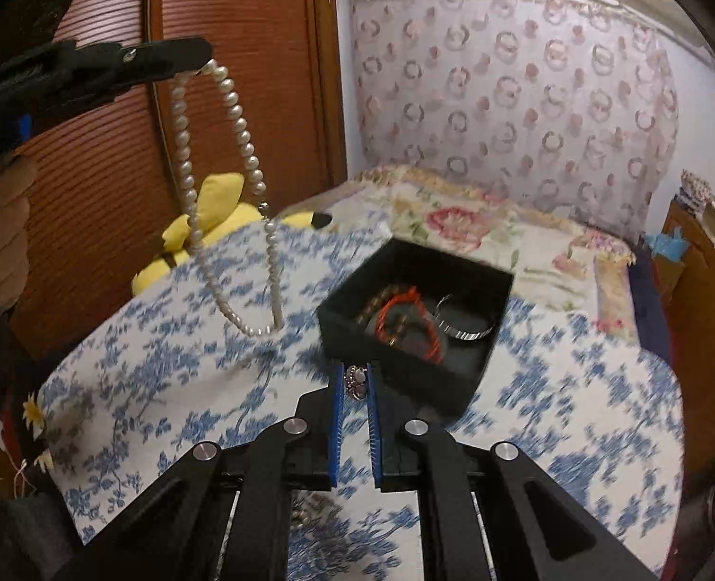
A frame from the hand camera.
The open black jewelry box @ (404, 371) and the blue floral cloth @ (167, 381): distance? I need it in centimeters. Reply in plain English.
From the open black jewelry box @ (404, 371) to the blue floral cloth @ (167, 381) it is 22.4cm.
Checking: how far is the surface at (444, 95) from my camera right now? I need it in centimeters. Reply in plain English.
The surface at (444, 95) sits 157.6cm from the camera.
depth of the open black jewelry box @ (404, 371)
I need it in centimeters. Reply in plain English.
The distance between the lens and the open black jewelry box @ (404, 371) is 19.8cm.
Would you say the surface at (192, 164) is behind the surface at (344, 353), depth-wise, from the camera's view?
yes
